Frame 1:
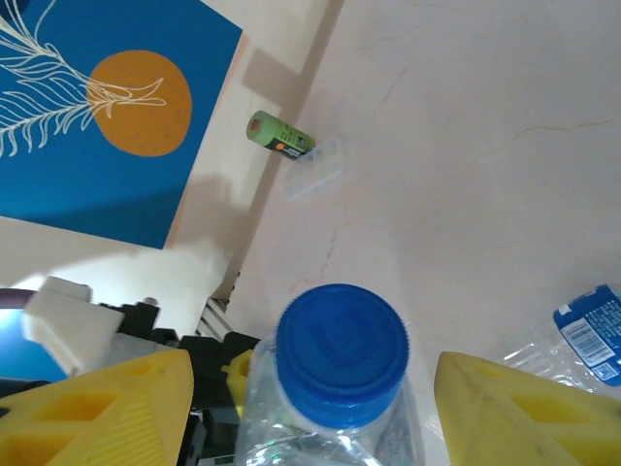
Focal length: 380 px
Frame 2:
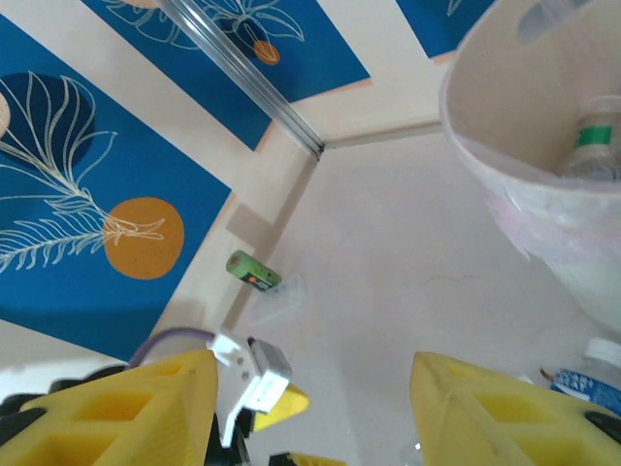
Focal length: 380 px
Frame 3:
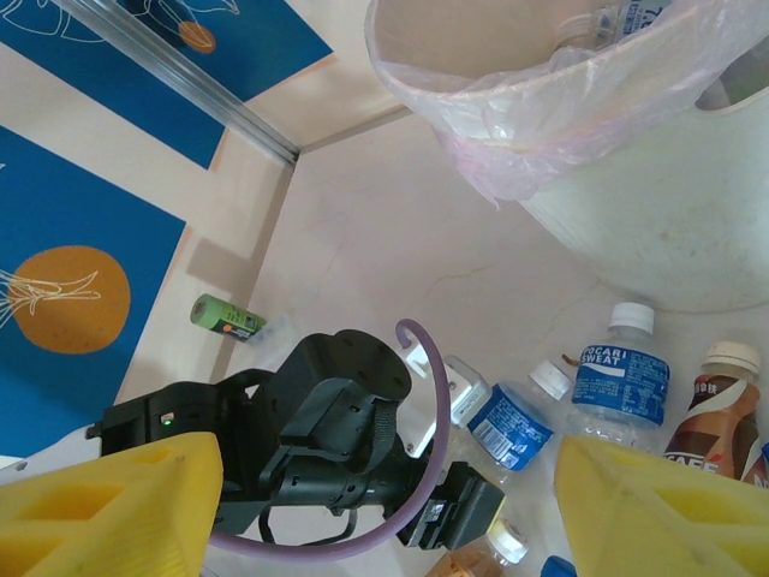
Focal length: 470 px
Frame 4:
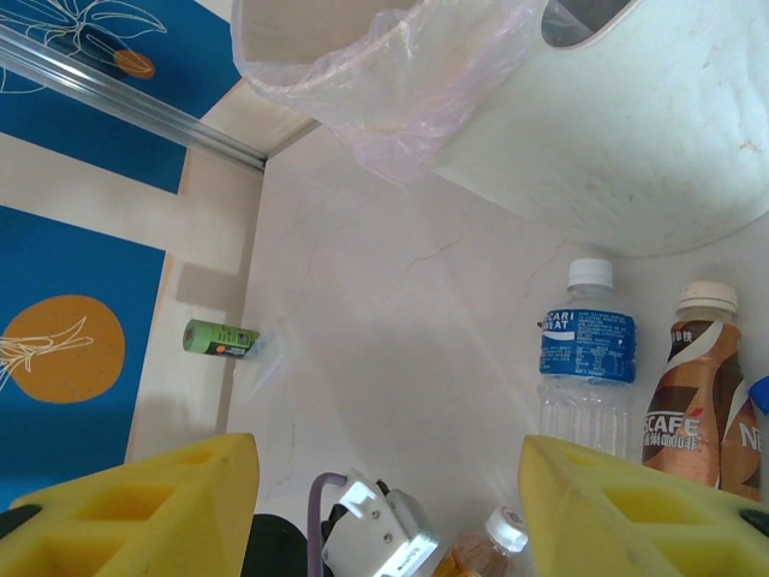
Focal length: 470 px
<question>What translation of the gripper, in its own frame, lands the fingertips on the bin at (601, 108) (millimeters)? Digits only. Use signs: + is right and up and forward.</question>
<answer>[84, 53, 129]</answer>
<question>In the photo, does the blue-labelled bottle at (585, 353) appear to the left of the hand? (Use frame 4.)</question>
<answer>No.</answer>
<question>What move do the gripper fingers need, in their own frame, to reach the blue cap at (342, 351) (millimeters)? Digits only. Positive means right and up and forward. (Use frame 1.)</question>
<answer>[5, 17, -11]</answer>
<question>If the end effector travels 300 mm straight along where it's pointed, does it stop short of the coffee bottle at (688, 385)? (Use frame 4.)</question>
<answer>No.</answer>
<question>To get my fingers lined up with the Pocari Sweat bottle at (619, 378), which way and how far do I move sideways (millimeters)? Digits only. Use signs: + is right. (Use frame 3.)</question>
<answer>169</answer>
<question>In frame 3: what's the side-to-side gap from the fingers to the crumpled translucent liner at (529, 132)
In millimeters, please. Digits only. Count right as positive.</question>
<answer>60</answer>
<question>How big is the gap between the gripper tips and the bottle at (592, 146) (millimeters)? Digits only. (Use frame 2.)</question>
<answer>378</answer>
